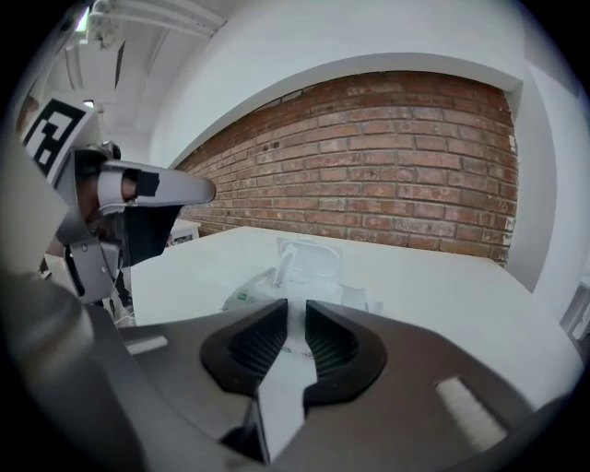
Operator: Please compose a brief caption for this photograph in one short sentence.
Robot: A wrist-level view shows a robotic gripper facing a table in front of a brick wall.
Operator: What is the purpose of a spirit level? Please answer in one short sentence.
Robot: A spirit level is used to check whether a surface is horizontal or vertical.
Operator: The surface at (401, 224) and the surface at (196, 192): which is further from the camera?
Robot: surface at (401, 224)
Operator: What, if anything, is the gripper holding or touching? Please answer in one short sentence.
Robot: A pale, translucent item is visible between the fingers, but it is unclear whether the gripper is holding it.
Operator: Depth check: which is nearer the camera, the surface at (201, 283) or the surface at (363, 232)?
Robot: surface at (201, 283)
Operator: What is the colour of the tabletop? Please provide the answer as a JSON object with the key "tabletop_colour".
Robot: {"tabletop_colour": "white"}
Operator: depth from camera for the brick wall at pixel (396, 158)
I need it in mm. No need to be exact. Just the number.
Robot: 369
